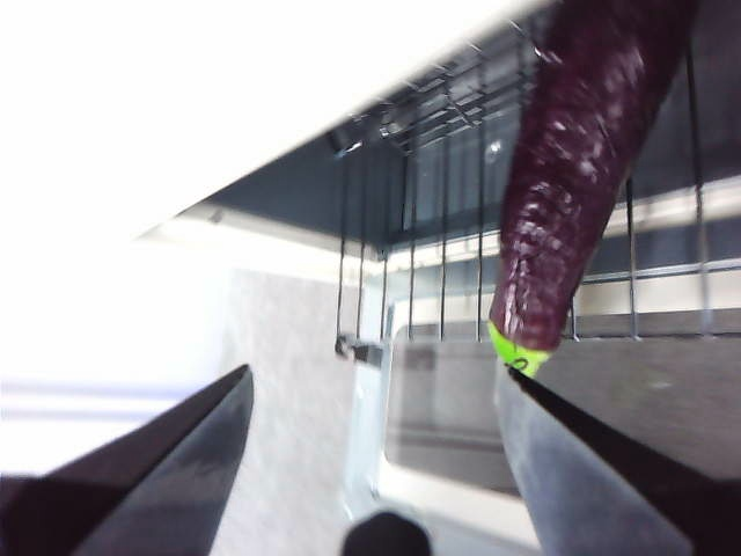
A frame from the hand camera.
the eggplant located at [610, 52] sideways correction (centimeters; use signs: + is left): -6.7
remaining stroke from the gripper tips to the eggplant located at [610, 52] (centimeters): 5.0
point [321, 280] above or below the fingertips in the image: above
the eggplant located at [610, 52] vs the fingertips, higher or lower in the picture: higher
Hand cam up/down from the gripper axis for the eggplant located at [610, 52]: up
